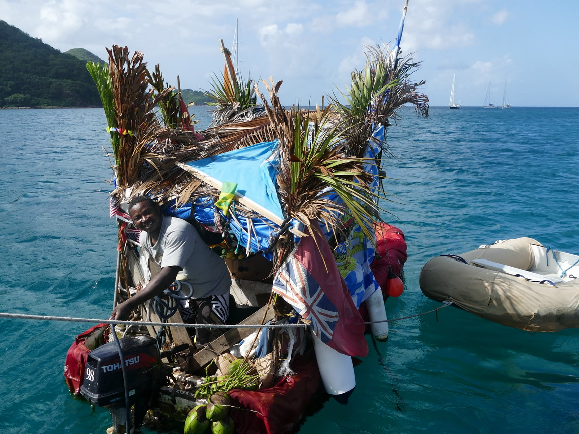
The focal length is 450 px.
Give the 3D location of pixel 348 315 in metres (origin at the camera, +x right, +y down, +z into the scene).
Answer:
(0.64, 1.07, 4.83)

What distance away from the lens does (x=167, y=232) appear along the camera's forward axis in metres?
4.61

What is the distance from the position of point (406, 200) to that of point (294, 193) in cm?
1328

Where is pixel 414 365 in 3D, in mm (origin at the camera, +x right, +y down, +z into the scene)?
(1914, 2284, 6823)

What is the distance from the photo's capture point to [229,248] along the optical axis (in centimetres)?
513

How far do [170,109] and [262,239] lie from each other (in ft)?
11.8

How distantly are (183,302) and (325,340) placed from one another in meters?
1.75

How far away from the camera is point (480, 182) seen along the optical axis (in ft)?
65.7

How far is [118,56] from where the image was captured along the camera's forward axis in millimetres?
4896

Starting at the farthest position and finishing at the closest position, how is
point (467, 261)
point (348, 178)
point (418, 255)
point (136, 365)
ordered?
1. point (418, 255)
2. point (467, 261)
3. point (348, 178)
4. point (136, 365)

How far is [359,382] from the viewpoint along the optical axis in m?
6.24

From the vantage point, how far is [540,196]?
58.8ft

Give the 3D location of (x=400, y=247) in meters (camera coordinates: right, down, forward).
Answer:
(2.12, 0.58, 8.49)

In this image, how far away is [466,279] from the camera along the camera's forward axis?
7.49m

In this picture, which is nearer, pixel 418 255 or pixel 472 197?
pixel 418 255

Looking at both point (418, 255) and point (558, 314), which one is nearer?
point (558, 314)

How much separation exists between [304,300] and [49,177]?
66.7 ft

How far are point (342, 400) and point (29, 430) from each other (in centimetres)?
379

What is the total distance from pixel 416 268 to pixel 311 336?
20.2 ft

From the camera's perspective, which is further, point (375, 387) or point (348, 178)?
point (375, 387)

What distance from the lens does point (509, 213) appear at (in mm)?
15697

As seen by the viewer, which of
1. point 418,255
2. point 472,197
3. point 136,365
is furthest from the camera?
point 472,197

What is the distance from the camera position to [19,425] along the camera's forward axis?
5459 mm
